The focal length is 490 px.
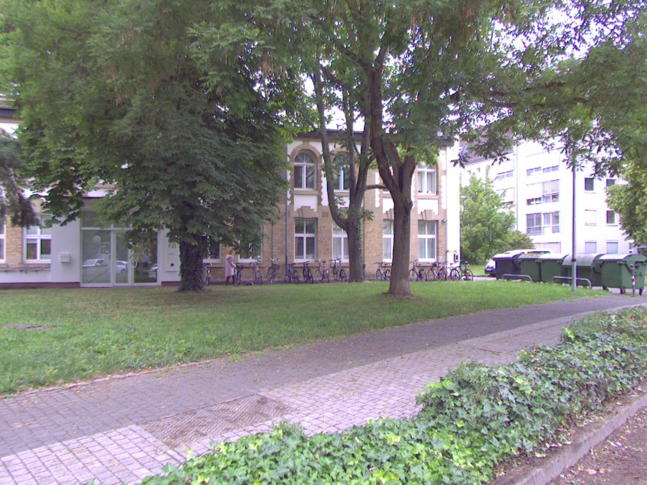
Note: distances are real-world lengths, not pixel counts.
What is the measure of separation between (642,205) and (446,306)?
95.8 ft

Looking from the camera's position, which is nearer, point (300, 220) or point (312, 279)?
point (312, 279)

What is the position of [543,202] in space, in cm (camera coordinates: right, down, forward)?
(2285, -399, 5268)

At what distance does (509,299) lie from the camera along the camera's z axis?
13570mm

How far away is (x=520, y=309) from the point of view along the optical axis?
1123 cm

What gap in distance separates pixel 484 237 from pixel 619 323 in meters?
37.9

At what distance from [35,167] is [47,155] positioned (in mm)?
692

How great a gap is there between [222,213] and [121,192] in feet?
7.62

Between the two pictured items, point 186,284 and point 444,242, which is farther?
point 444,242

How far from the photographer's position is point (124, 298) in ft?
47.3

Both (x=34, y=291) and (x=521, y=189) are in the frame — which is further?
(x=521, y=189)

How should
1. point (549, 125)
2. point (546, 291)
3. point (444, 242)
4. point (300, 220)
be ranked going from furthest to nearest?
point (444, 242)
point (300, 220)
point (546, 291)
point (549, 125)

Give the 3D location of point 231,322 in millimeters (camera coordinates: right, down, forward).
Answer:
(-1715, 1427, 9051)

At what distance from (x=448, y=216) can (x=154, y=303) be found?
19115 millimetres

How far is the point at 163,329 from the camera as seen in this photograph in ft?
26.9

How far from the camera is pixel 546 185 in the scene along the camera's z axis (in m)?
52.3

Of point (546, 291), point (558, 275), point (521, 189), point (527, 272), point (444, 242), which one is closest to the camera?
point (546, 291)

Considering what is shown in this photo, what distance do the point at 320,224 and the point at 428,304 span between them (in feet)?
46.8

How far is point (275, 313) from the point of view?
395 inches

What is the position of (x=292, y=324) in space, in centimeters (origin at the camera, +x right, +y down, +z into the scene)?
(-58, 143, 883)

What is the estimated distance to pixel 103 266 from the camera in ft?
73.5

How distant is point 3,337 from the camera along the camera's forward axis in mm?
7036

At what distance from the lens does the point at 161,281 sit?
21360 mm
